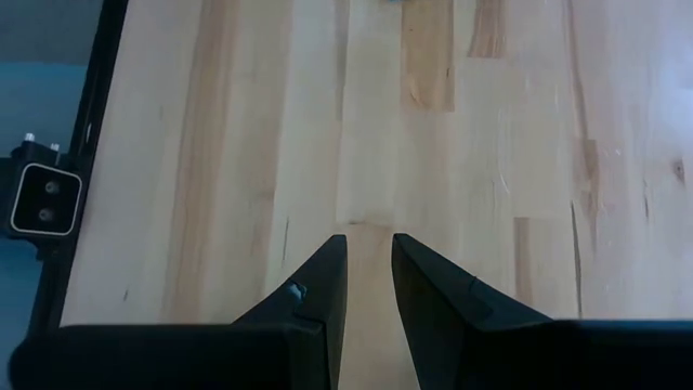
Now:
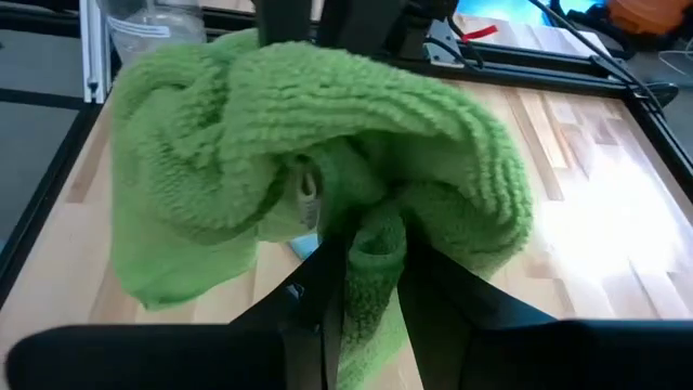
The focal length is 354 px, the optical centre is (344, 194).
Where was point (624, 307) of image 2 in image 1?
out of view
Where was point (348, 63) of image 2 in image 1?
out of view
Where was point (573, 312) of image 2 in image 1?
out of view
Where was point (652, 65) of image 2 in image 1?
out of view
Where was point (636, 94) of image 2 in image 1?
out of view
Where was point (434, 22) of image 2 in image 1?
out of view
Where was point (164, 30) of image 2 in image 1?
out of view
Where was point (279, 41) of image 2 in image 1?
out of view
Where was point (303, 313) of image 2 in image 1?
on the gripper
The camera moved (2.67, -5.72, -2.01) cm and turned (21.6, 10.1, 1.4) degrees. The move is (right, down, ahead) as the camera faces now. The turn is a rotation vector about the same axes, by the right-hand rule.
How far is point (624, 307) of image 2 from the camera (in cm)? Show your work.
Same point in image 1: out of view, so can't triangulate
Depth: about 35.2 cm
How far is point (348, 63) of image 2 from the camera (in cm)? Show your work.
Same point in image 1: out of view, so can't triangulate
Depth: about 7.0 cm
